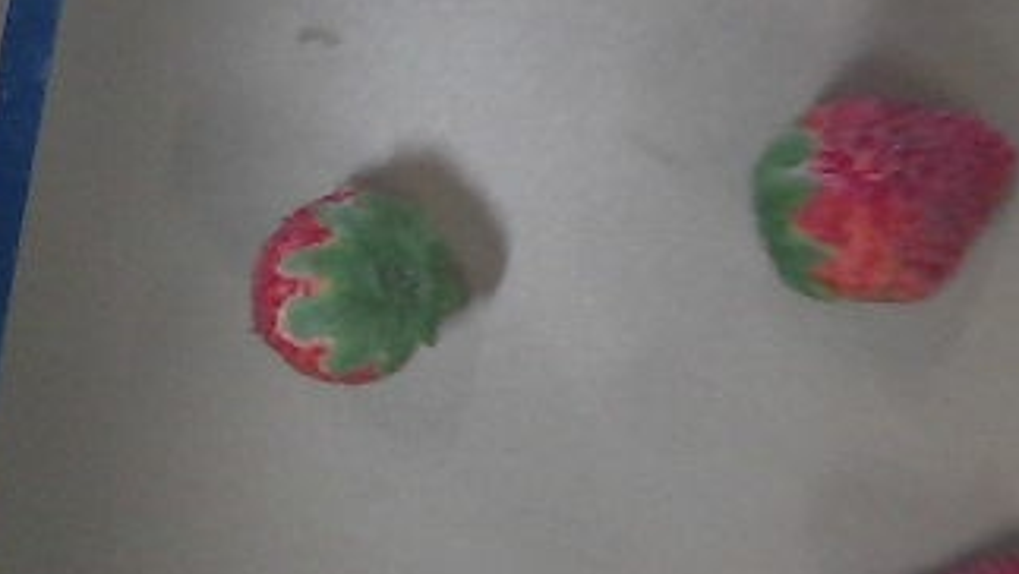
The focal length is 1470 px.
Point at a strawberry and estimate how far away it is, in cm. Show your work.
Pixel: (358, 279)
Edges: (275, 348), (426, 224)
Size in pixels = sqrt((426 - 275)^2 + (348 - 224)^2) = 195 px
Physical size ≈ 3.0 cm
Distance from the camera = focal length * physical size / size in pixels = 1470 * 3.0 / 195 = 22.6 cm
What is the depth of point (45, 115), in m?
0.25
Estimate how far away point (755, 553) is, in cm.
25.4
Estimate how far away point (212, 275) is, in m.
0.26
